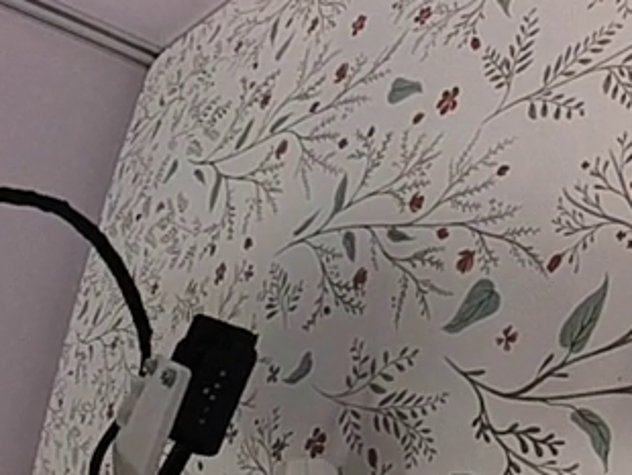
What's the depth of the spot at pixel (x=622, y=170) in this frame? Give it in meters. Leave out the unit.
0.267
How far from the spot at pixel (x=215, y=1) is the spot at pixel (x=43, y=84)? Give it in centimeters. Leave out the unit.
27.1
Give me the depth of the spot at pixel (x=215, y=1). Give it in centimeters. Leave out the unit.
82.4
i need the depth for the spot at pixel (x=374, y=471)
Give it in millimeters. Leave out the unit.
323
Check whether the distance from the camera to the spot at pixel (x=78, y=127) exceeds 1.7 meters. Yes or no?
no
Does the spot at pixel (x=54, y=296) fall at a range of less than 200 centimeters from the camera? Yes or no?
yes
